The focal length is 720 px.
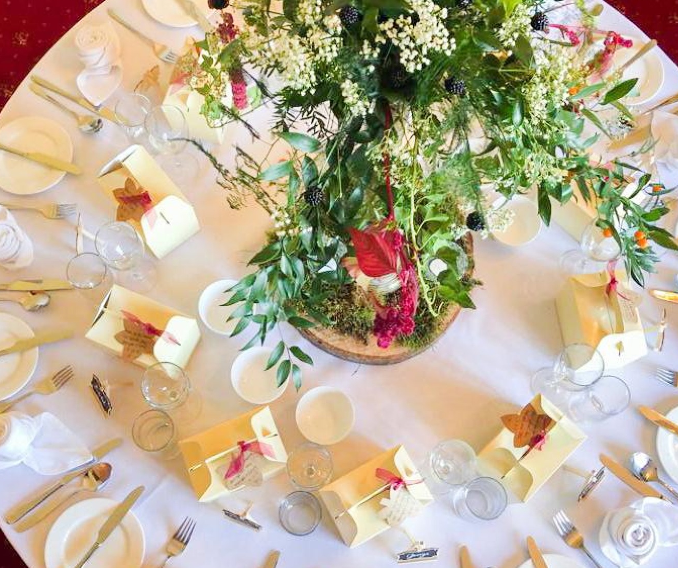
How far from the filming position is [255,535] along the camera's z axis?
5.67 feet

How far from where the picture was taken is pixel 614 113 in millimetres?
2012

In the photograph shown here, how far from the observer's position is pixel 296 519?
5.75ft

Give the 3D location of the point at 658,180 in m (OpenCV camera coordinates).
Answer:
(0.94, -0.30, 2.10)

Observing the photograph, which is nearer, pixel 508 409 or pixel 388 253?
pixel 388 253

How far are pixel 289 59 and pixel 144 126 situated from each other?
977 millimetres

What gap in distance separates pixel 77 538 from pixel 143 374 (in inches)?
16.4

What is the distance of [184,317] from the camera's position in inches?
71.6

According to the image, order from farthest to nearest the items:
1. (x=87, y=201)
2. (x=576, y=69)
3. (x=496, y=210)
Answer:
(x=87, y=201)
(x=496, y=210)
(x=576, y=69)

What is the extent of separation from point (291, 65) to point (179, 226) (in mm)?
857

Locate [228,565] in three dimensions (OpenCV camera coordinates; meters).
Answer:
(-0.26, 0.67, 1.70)

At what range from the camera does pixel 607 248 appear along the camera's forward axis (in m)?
1.99

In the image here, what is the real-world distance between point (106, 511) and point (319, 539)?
516 mm

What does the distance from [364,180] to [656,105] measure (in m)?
1.25

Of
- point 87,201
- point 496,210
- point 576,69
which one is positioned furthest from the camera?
point 87,201

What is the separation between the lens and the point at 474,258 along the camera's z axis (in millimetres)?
2047

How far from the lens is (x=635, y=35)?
2.26m

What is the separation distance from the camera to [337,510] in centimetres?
170

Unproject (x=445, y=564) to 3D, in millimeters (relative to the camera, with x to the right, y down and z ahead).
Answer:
(256, 677, 1705)

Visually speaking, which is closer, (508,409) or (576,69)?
(576,69)

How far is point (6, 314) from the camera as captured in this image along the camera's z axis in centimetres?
189

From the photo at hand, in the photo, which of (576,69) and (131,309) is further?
(131,309)

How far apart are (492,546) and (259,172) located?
1.06 metres
